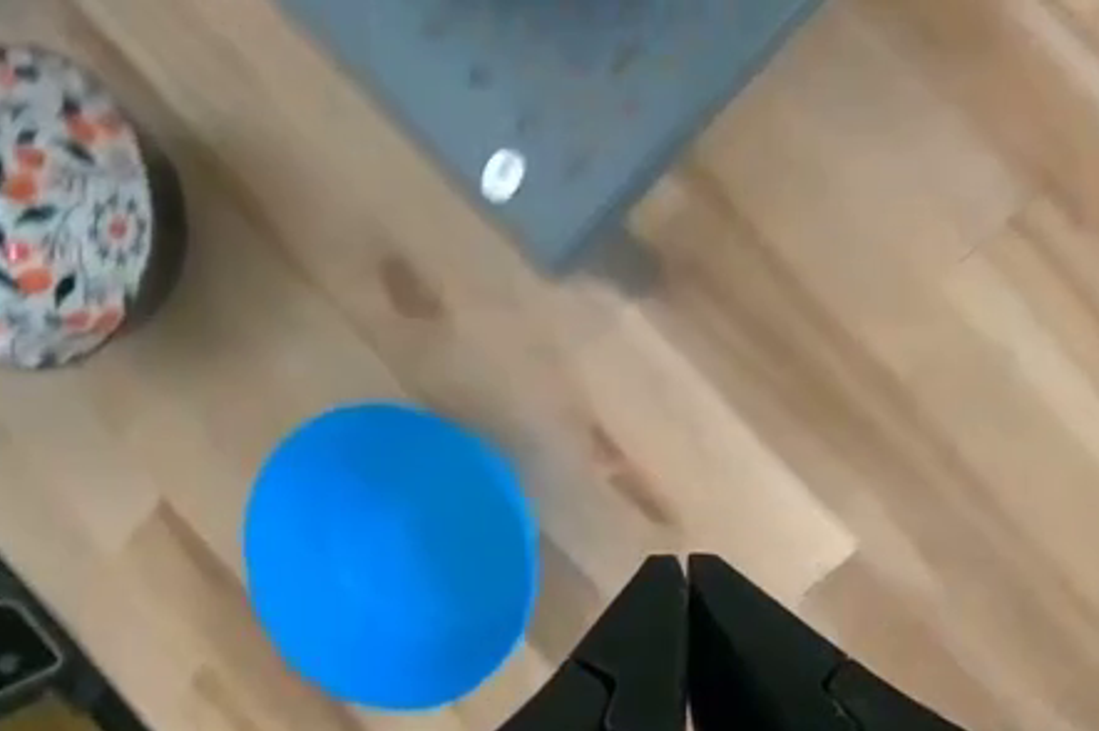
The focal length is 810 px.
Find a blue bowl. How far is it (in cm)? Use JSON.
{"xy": [391, 530], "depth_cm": 33.3}
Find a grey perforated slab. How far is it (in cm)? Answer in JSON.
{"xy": [575, 83], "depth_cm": 18.1}
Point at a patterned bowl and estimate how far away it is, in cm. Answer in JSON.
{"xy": [38, 202], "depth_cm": 35.4}
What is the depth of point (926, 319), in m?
0.298
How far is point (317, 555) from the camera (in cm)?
33.2
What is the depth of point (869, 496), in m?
0.310
